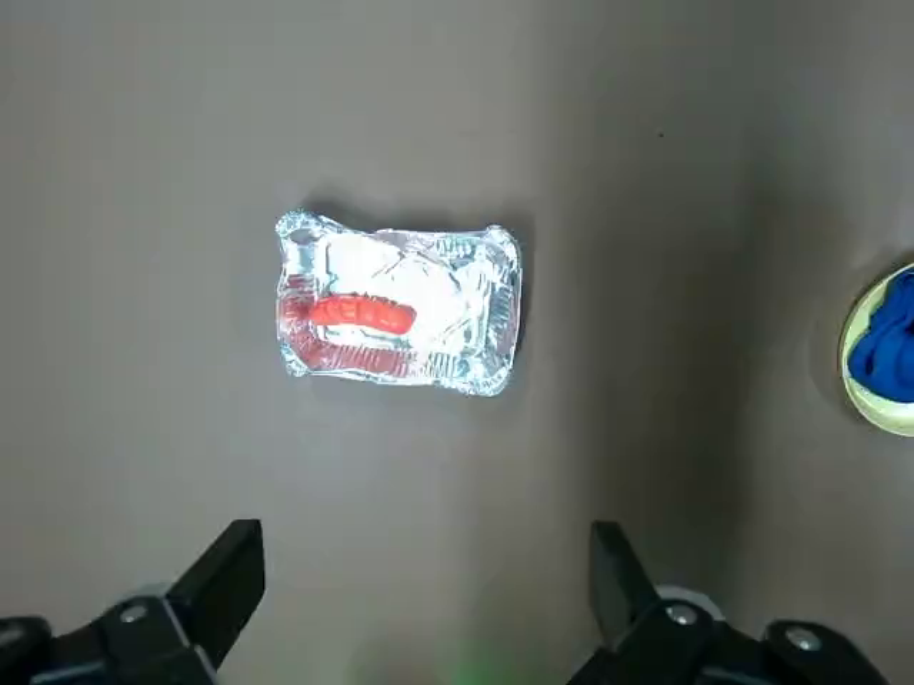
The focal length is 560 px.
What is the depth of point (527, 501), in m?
0.603
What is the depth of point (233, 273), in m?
0.555
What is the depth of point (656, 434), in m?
0.584
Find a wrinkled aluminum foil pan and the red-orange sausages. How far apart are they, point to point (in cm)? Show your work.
Wrinkled aluminum foil pan: at (479, 321), depth ≈ 54.1 cm
Red-orange sausages: at (363, 314), depth ≈ 54.2 cm
Difference across the image ≈ 11.3 cm
Depth difference = 54.2 − 54.1 = 0.1 cm
Straight-line distance = √(difference across the image² + depth difference²) = √(11.3² + 0.1²) = 11.3 cm
